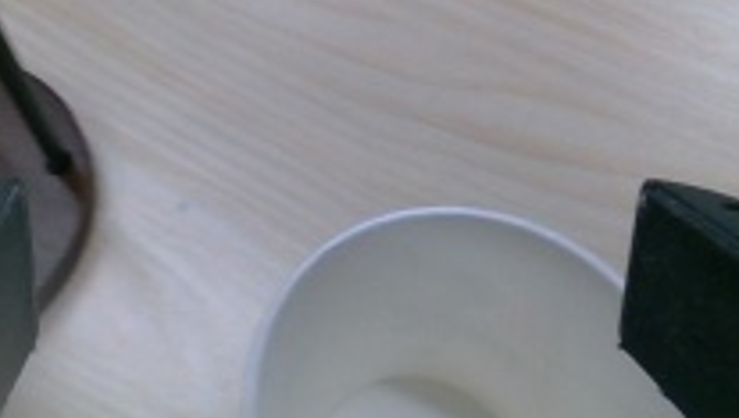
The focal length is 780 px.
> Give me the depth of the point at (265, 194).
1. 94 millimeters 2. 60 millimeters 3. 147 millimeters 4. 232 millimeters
4
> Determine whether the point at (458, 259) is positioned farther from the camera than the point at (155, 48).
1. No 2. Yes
1
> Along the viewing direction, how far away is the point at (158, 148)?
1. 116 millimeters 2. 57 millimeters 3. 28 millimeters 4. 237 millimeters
4
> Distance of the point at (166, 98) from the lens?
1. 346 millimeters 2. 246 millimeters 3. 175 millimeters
2
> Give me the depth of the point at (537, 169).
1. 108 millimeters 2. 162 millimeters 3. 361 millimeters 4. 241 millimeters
4
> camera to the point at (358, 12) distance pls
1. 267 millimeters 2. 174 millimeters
1
